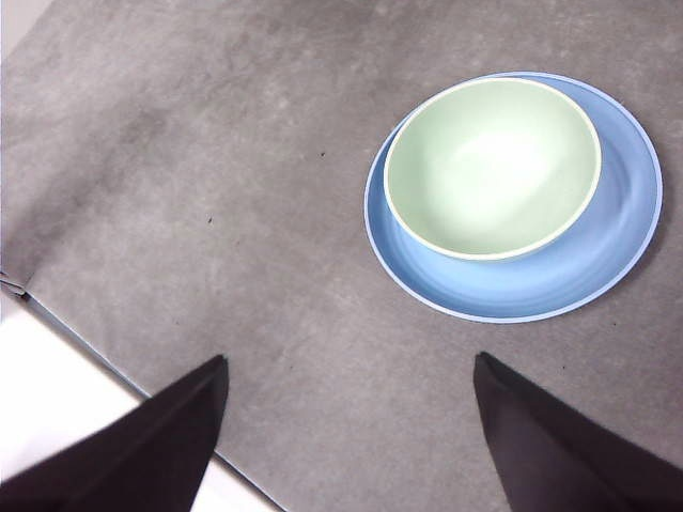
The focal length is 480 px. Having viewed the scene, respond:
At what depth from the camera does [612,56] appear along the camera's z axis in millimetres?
383

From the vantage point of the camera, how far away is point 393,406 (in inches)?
13.22

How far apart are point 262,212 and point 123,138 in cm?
22.1

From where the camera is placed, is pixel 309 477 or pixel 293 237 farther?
pixel 293 237

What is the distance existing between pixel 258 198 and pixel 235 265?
67 millimetres

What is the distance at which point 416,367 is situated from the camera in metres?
0.341

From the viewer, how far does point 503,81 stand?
1.122ft

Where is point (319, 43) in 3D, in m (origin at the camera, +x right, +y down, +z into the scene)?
(-0.023, -0.219, 0.498)

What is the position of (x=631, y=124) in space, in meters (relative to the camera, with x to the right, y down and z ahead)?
(0.205, -0.093, 0.338)

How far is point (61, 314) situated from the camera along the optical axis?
0.474 m

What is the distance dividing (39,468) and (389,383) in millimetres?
286

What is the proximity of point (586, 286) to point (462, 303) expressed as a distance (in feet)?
0.263

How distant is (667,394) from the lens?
28.5 cm

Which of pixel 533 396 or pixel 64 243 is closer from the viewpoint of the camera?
pixel 533 396

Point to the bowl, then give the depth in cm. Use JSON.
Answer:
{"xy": [491, 166], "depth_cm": 38.1}

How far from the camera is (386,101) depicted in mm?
441

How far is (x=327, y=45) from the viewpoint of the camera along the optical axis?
1.615 ft

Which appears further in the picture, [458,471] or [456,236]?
[456,236]
